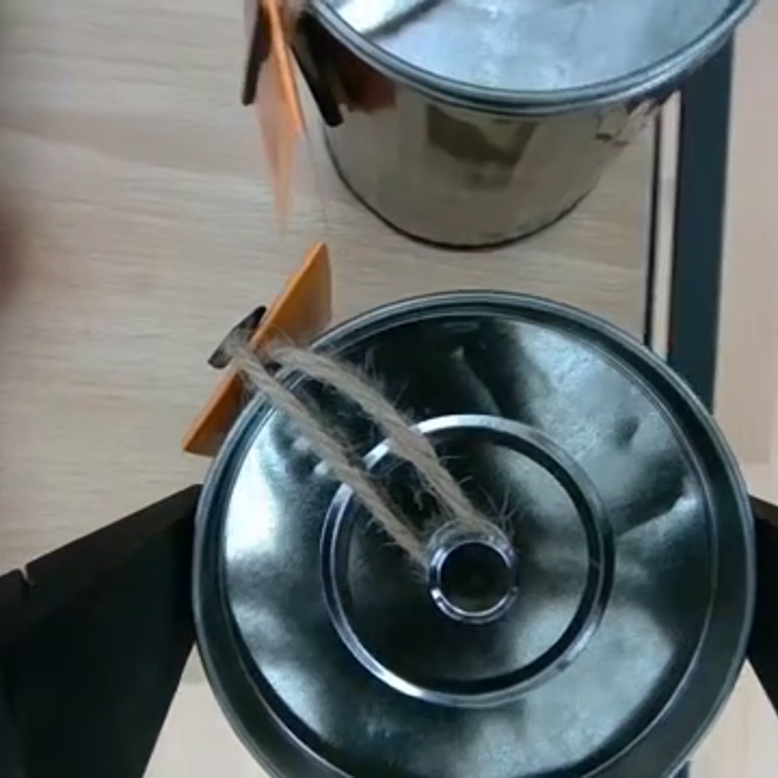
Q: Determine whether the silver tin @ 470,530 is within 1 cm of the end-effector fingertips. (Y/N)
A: N
